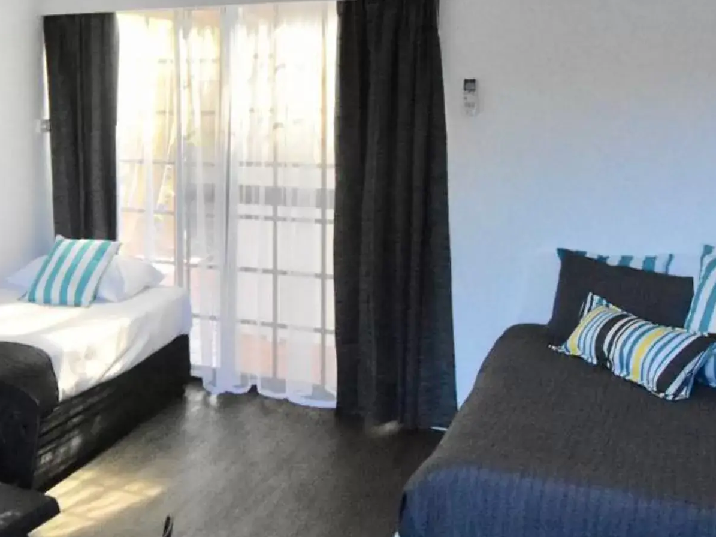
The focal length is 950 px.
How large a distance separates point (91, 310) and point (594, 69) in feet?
7.97

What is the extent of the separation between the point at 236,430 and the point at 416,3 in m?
2.11

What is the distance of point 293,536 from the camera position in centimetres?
348

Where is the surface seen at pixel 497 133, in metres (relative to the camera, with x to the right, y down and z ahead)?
(0.59, -0.60, 4.36)

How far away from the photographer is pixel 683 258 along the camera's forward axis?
421cm

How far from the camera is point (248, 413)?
468 cm

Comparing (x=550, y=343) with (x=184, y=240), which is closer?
(x=550, y=343)

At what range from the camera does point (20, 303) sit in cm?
435

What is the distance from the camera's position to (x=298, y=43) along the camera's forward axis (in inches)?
179

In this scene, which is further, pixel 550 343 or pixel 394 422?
pixel 394 422

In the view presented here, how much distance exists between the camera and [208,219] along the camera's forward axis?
486 centimetres

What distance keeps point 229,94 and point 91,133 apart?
0.82 metres

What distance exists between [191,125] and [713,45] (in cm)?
234

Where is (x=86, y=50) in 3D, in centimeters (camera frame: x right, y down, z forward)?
(-145, -117, 485)

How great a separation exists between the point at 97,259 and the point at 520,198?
196cm

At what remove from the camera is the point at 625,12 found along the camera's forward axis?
4.14 meters

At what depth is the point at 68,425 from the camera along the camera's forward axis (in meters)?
3.77

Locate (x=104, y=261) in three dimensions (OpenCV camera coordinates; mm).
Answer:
(-1223, -29, 4478)

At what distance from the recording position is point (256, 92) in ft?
15.3

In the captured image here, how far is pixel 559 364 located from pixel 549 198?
99 centimetres
